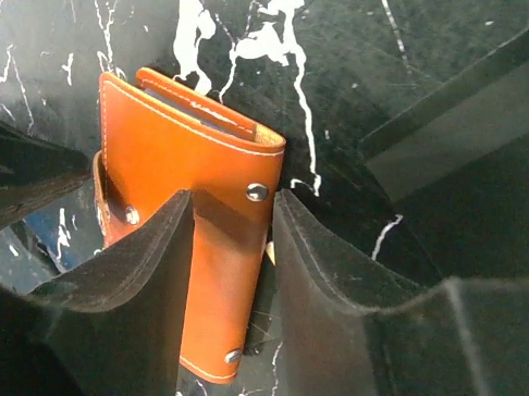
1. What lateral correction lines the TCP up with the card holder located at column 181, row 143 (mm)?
Left: 16 mm.
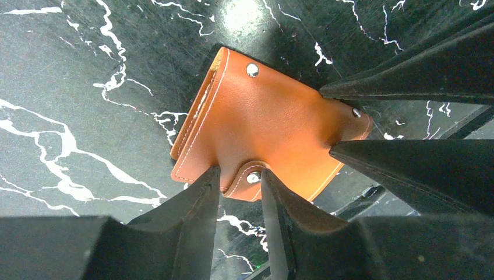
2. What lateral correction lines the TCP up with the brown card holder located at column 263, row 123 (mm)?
Right: 13 mm.
